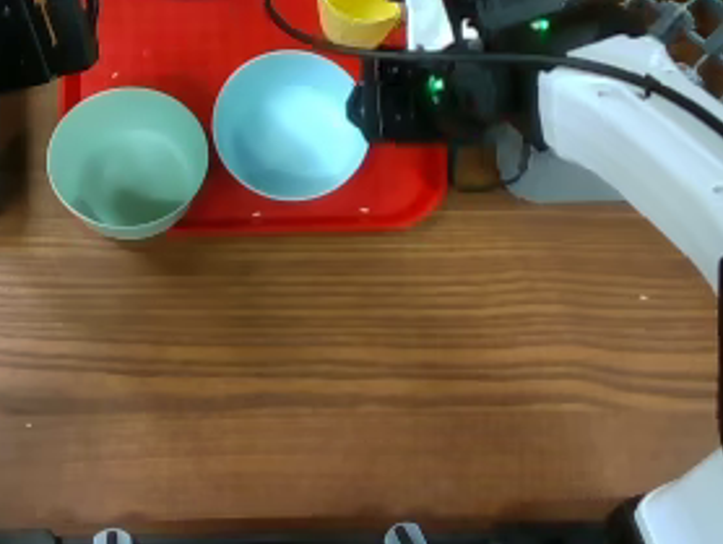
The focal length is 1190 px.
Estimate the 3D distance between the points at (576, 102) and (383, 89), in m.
0.210
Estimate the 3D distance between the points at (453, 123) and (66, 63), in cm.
25.4
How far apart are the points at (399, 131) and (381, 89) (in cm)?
3.0
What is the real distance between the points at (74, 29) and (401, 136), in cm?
23.3
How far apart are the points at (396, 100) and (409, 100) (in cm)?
1.0
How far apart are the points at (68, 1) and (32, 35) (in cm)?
3.0
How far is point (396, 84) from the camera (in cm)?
79.9
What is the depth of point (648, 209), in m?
0.564
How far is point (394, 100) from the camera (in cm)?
79.6
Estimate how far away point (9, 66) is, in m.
0.710
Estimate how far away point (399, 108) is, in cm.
79.7
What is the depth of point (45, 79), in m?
0.706
